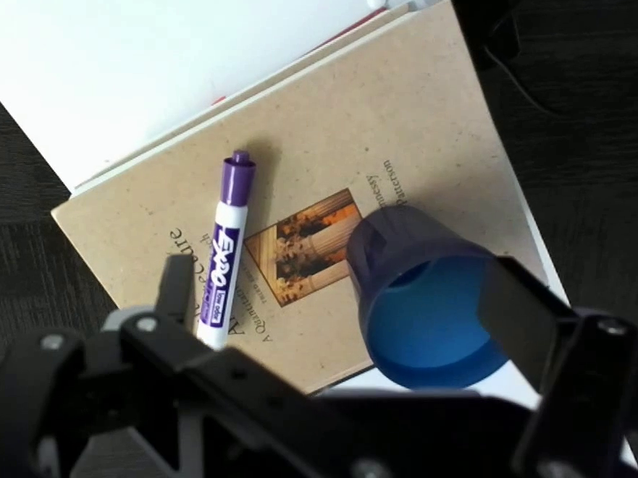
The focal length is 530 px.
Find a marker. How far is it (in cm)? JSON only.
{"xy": [238, 164], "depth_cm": 28.3}
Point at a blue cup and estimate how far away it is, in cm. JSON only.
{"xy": [428, 309], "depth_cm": 30.1}
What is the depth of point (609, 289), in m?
1.17
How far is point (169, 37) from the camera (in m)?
0.36
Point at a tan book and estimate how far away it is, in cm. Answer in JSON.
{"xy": [367, 133], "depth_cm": 29.3}
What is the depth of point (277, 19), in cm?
36.0
